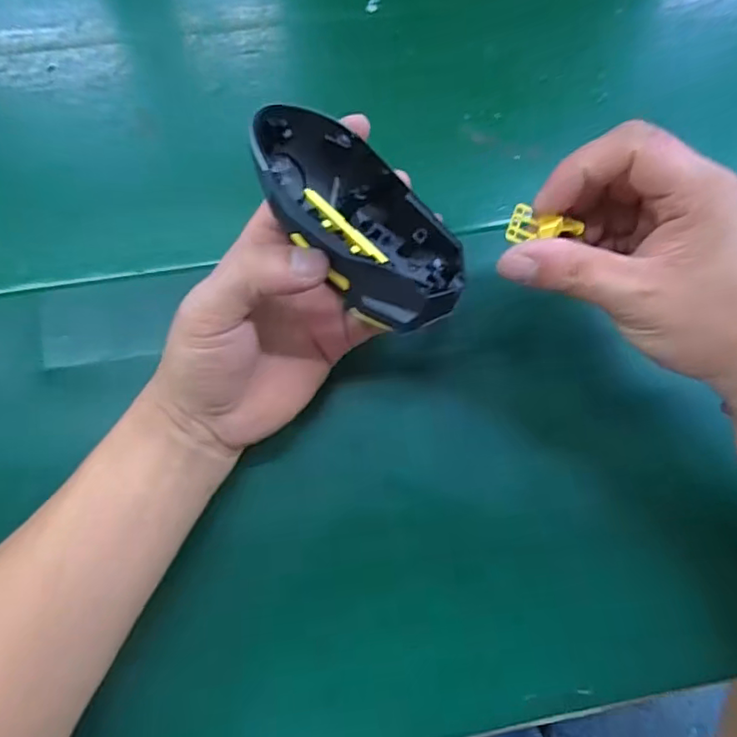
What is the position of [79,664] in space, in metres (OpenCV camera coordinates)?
(-0.146, 0.150, 0.275)

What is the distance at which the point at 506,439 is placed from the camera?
1.142ft

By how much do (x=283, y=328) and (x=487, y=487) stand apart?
16.3cm

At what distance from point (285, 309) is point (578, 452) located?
21.1 centimetres

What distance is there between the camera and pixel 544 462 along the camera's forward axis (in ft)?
1.149

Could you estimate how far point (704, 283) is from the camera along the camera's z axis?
0.778 ft

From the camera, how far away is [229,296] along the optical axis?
23.0 centimetres

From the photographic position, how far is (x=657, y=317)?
24.9 centimetres

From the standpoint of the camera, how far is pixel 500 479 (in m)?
0.344

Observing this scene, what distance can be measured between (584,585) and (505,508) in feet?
0.214

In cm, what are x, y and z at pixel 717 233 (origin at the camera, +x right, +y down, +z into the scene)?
(14.9, -5.8, 23.2)

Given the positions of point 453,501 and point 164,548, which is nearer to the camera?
point 164,548

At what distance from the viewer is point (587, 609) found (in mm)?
332

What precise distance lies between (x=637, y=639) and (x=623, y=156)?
0.276 metres

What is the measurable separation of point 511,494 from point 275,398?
0.532 feet

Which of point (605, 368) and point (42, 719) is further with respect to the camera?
point (605, 368)

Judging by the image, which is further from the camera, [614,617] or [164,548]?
[614,617]

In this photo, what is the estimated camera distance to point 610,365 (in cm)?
36.6

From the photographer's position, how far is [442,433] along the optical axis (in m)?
0.345

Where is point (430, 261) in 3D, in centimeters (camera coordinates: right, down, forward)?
(3.1, -5.4, 27.5)

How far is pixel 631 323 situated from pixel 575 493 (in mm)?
138
